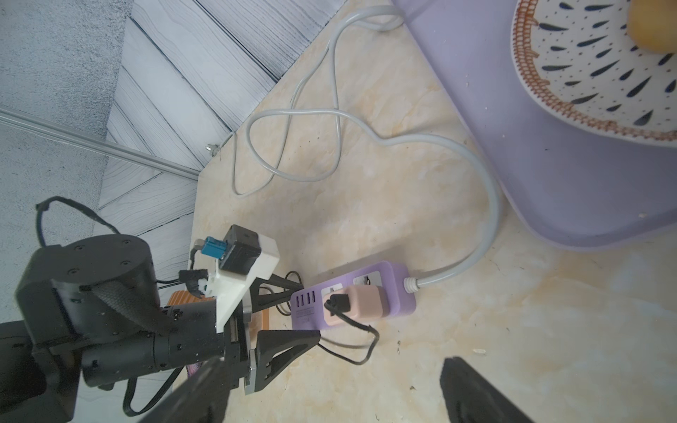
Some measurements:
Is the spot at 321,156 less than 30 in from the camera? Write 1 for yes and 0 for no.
1
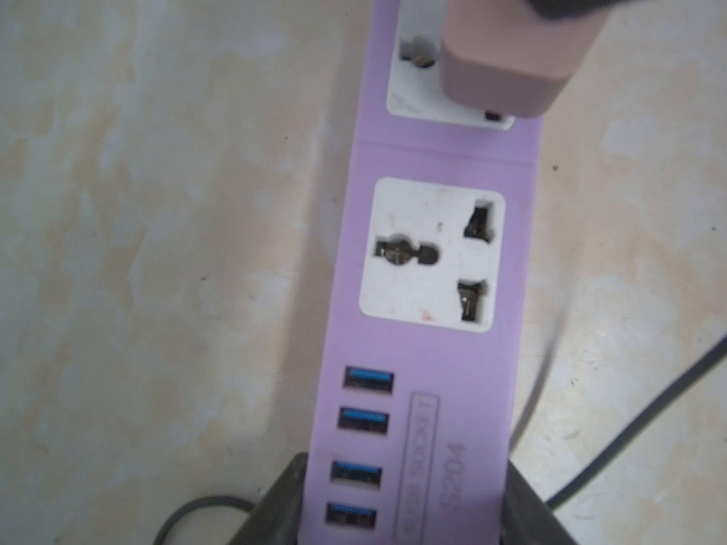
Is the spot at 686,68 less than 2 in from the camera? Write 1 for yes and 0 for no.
0
